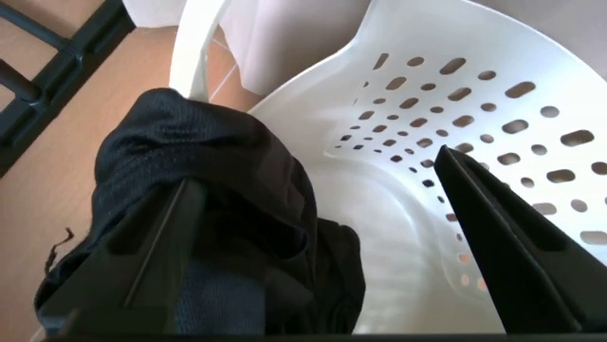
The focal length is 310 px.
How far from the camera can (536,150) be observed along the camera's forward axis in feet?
0.990

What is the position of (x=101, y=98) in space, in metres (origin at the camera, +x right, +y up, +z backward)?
(-0.297, 0.110, -0.452)

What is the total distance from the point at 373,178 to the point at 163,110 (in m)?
0.404

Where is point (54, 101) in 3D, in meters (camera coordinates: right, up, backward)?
(-0.341, 0.099, -0.420)

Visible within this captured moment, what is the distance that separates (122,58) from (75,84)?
0.077m

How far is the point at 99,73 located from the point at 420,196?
526 millimetres

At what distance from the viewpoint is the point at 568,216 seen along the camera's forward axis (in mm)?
311

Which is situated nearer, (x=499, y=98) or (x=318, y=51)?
(x=499, y=98)

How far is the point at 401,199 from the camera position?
0.496m

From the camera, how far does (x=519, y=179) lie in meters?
0.336

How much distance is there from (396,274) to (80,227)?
1.550 feet

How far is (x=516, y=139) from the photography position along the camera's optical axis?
12.00 inches

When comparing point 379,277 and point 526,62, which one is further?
point 379,277

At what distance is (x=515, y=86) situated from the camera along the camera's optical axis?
25.7cm

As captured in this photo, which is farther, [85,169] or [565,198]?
[85,169]

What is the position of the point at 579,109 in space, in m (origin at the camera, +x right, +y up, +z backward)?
(0.230, 0.051, -0.246)

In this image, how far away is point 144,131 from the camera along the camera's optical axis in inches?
4.97

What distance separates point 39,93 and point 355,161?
445 mm

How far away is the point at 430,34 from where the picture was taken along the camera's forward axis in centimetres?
20.3

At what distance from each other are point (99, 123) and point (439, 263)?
559 mm

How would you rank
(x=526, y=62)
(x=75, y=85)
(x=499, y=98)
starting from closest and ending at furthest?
(x=526, y=62) → (x=499, y=98) → (x=75, y=85)

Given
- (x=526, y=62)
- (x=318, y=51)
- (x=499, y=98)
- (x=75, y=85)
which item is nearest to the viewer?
(x=526, y=62)

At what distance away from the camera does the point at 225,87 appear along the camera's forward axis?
0.497 m
